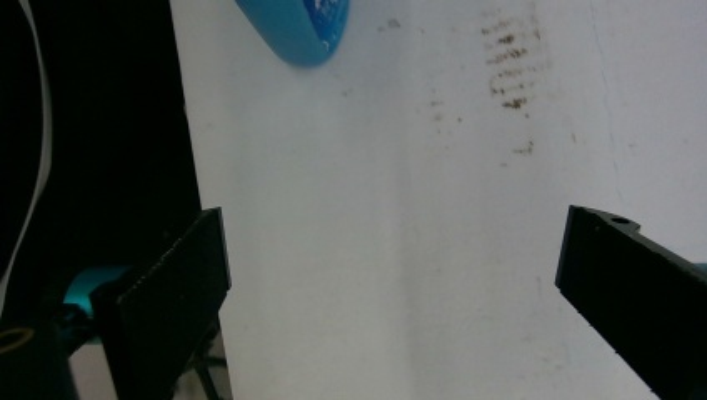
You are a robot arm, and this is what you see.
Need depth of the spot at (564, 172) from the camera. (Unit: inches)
10.0
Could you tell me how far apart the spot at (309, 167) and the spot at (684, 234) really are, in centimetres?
26.6
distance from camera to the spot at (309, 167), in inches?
10.5
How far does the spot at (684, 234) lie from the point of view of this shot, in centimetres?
24.9
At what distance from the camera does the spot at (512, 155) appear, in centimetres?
25.6
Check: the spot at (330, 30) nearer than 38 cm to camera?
Yes.
